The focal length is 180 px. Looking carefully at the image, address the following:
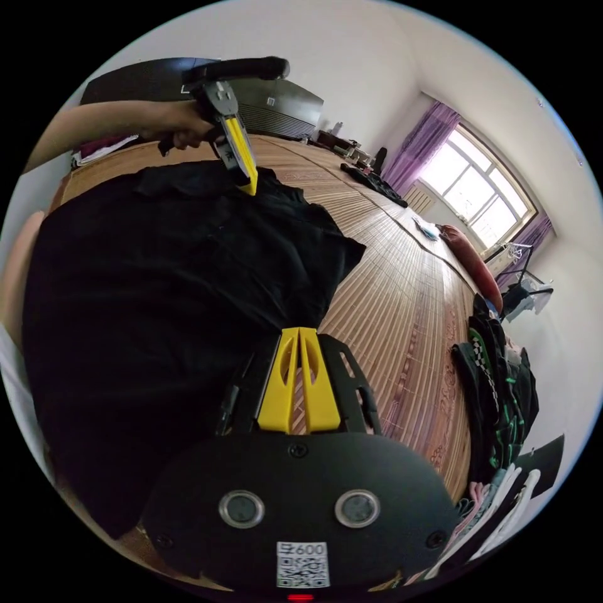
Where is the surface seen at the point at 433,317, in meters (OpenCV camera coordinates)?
(0.293, 0.019, 0.335)

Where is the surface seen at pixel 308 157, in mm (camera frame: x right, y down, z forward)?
(33, -821, 761)

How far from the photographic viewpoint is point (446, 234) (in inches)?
36.96

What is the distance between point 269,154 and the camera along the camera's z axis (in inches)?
22.72

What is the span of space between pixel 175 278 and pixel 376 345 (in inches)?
11.24

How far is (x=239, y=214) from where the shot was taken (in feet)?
0.910

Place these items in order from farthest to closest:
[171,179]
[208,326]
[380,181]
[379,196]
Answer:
[380,181] > [379,196] > [171,179] > [208,326]

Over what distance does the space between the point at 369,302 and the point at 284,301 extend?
0.162 m

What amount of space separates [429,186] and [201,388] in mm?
4574

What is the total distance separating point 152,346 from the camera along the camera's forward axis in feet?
0.433

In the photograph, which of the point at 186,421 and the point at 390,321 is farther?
the point at 390,321

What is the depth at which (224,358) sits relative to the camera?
15.4 centimetres

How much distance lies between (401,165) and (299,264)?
14.067 ft

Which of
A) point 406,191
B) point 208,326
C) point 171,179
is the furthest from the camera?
point 406,191

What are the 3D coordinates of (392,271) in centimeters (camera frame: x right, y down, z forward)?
(21.8, -9.1, 39.5)

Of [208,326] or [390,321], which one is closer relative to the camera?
[208,326]

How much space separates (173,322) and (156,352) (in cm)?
3.5

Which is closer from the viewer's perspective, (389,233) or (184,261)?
(184,261)

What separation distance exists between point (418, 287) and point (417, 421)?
0.346 metres

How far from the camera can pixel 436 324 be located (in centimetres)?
32.2

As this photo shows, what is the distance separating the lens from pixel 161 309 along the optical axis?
0.503ft

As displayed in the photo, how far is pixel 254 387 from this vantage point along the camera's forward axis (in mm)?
72

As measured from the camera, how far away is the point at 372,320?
0.910 feet
